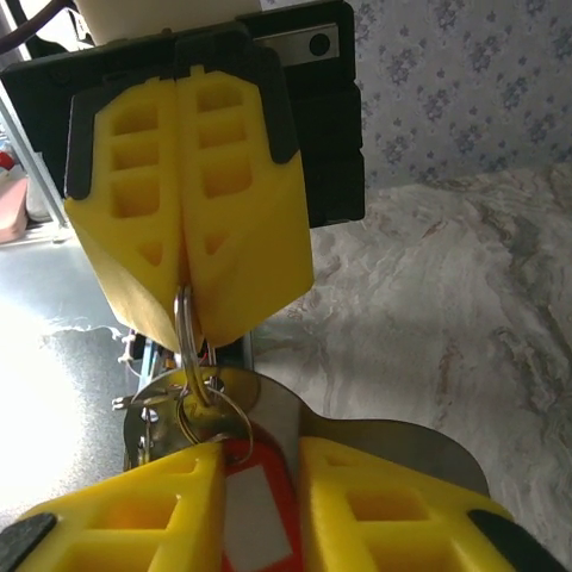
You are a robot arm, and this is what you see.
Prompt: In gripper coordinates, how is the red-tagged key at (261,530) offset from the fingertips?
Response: Left 0.00m, down 0.01m and back 0.01m.

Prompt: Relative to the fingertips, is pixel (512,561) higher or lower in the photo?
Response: Lower.

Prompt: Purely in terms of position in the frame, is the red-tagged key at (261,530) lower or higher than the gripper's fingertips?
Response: Lower.

